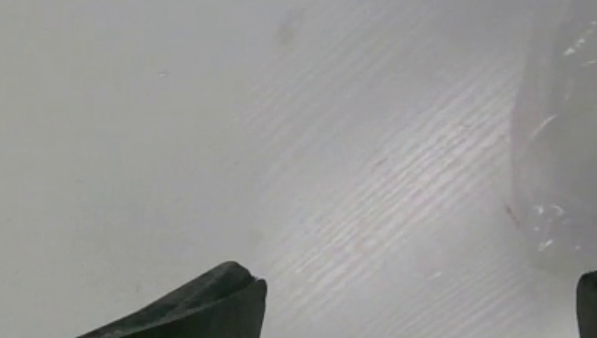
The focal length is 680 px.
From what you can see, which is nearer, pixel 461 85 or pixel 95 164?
pixel 461 85

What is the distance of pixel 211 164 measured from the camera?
373mm

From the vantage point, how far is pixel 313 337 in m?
0.352

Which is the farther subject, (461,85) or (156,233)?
(156,233)

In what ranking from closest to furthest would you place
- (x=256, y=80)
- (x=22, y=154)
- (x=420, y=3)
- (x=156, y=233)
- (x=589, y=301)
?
(x=589, y=301), (x=420, y=3), (x=256, y=80), (x=156, y=233), (x=22, y=154)

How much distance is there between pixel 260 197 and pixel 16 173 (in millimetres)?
156

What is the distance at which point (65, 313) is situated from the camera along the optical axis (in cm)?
41.8

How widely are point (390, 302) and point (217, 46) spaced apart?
6.29 inches

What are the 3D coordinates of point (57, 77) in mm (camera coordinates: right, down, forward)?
(-131, -50, 413)

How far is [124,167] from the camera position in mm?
396

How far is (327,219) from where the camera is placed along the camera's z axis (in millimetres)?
346

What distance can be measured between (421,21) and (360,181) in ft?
0.273

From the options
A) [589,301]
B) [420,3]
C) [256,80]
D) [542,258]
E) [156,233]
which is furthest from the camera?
[156,233]

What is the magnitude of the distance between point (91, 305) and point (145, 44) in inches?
5.91

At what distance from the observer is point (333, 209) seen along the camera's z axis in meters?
0.344

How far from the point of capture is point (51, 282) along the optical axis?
0.421m

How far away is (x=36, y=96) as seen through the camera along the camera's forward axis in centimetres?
42.0

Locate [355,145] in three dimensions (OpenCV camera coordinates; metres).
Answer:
(0.030, -0.012, 0.338)

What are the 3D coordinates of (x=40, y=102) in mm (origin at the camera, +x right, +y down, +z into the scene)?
(-143, -37, 419)

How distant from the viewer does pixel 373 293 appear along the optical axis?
33.7 cm

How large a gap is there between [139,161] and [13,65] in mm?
99

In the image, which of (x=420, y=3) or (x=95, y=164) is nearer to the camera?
(x=420, y=3)

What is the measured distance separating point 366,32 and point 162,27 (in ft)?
0.377
